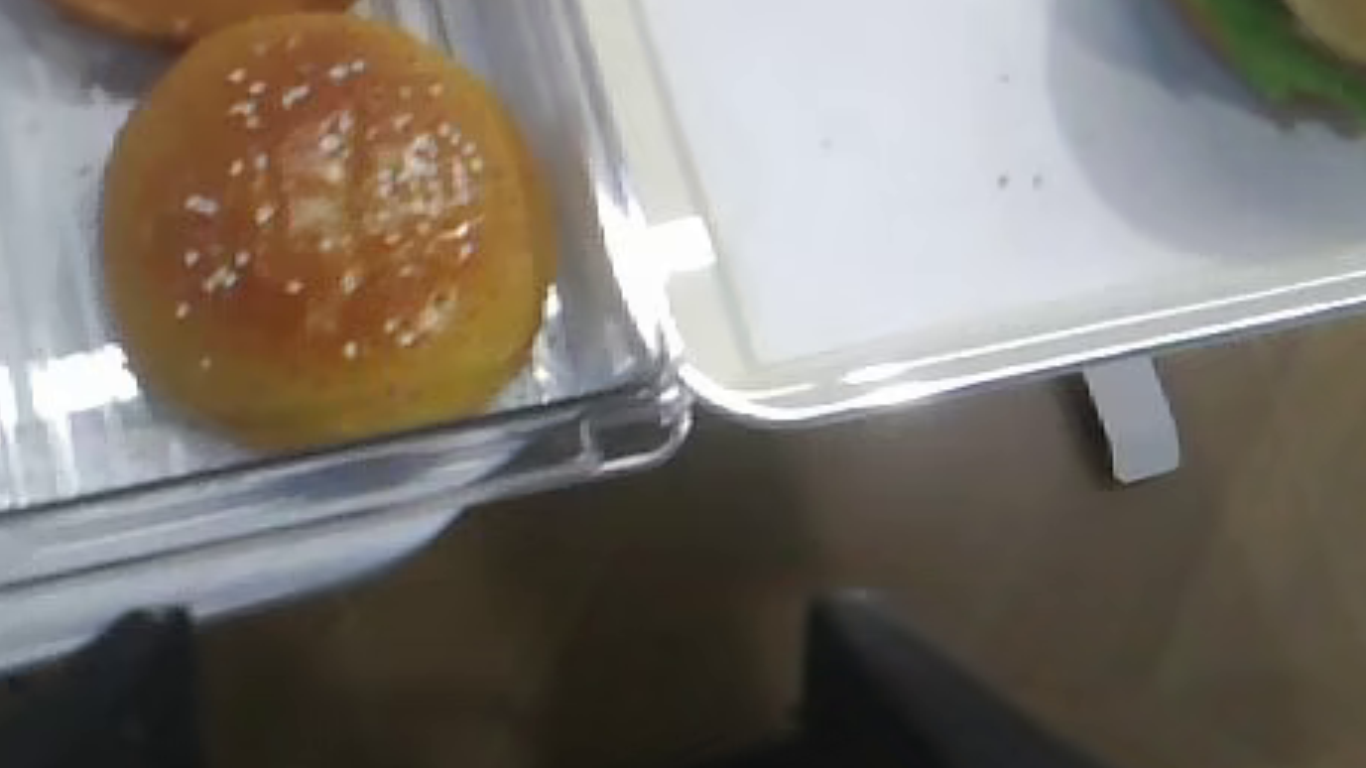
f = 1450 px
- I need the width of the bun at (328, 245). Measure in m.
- 0.087 meters
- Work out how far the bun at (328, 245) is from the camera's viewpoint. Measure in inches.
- 10.6 inches
